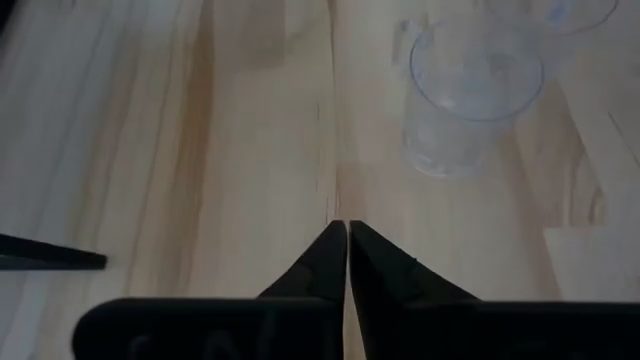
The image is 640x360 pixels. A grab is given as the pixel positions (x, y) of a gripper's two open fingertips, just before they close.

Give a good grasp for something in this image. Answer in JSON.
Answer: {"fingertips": [[407, 153], [483, 100]]}

